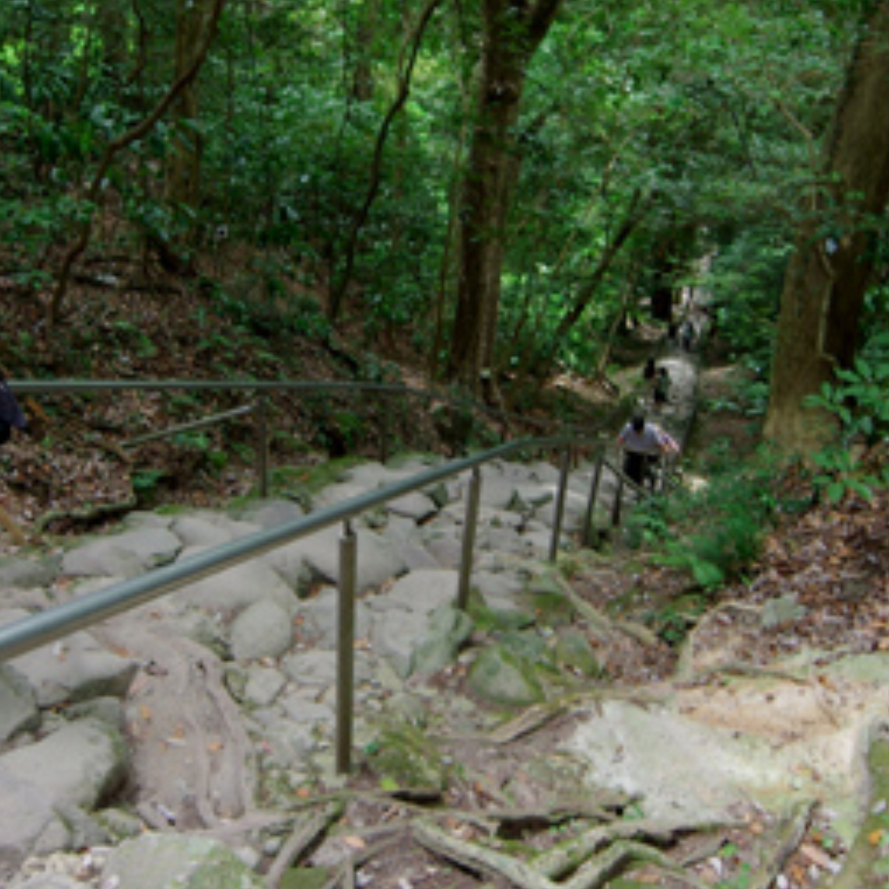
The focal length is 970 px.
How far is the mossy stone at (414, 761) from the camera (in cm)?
301.2
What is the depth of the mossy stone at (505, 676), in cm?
391.6
